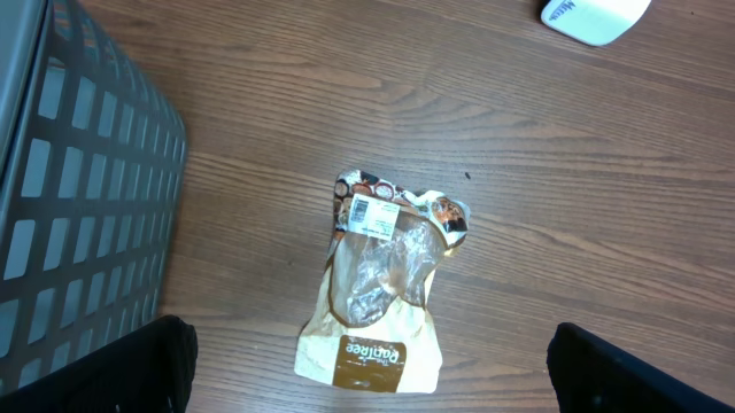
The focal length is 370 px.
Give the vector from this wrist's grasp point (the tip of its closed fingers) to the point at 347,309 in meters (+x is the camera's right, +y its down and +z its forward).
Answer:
(-0.022, 0.069, 0.282)

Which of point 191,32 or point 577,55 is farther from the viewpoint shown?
point 577,55

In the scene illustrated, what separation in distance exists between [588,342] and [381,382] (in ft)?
1.097

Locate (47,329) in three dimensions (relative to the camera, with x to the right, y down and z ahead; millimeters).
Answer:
(-169, 64, 193)

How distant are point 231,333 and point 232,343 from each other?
11mm

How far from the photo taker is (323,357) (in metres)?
0.380

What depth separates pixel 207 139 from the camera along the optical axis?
0.392m

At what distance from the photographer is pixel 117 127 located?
0.757 ft

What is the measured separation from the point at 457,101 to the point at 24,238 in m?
0.381

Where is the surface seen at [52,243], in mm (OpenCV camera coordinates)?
(-160, 18, 186)

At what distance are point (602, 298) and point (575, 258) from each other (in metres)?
0.058

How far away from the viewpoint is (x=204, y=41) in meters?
0.393

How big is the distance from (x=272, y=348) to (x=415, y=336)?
152 millimetres

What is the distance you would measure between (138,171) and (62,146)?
0.307ft

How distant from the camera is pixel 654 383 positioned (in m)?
0.064

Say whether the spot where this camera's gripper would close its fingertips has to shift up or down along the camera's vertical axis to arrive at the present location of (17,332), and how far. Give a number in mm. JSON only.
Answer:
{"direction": "down", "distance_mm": 24}

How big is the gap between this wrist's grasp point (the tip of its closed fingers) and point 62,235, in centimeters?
18.9

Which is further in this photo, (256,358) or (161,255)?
(256,358)

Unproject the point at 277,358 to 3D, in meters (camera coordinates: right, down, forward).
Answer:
(-0.099, 0.161, 0.397)

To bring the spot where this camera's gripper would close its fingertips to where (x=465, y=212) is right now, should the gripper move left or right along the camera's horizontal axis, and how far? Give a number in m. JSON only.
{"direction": "right", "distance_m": 0.107}

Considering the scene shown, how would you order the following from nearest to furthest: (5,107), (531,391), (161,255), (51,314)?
(5,107) → (51,314) → (161,255) → (531,391)

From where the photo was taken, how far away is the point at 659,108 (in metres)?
0.442

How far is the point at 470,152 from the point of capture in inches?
16.48

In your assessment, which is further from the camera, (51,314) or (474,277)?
(474,277)

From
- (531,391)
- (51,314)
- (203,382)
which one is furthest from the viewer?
(531,391)

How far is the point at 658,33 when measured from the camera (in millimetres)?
443

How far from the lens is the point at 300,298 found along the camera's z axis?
400 millimetres
